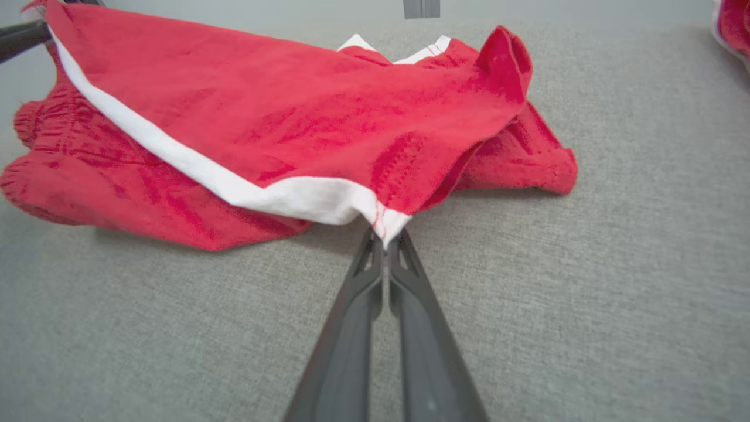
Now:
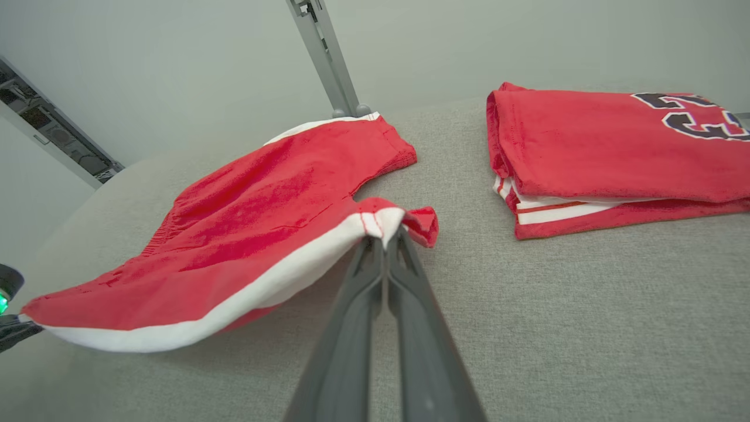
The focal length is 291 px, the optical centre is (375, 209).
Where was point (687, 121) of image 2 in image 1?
out of view
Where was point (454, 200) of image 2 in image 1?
[697, 111]
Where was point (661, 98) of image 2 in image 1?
out of view
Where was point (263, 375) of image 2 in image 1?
hidden
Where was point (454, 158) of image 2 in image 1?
[669, 60]
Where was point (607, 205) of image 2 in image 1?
out of view
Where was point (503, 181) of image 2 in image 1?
out of view
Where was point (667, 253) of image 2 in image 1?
out of view
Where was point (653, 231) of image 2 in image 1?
out of view
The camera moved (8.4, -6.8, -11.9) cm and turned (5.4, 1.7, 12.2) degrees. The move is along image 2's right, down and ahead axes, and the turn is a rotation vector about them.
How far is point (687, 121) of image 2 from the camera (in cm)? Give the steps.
In image 1: out of view, so can't triangulate
Estimated depth ≈ 24.4 cm
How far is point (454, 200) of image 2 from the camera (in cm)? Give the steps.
In image 1: (697, 111)
Lens distortion: too large to triangulate
Estimated depth ≈ 28.4 cm
